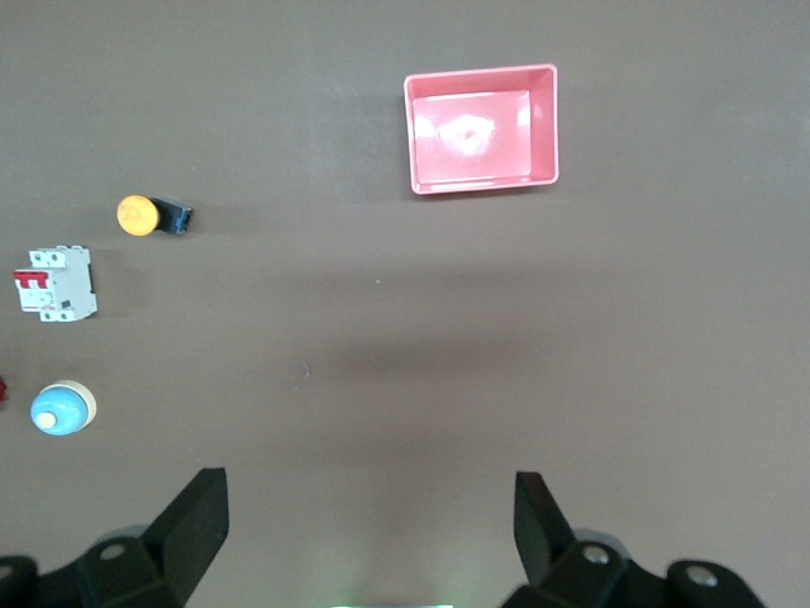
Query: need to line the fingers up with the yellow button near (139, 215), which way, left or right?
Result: left
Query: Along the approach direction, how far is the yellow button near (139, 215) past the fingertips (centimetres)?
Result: 32.5 centimetres
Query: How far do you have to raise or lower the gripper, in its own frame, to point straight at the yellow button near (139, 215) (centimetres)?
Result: up by 11.0 centimetres
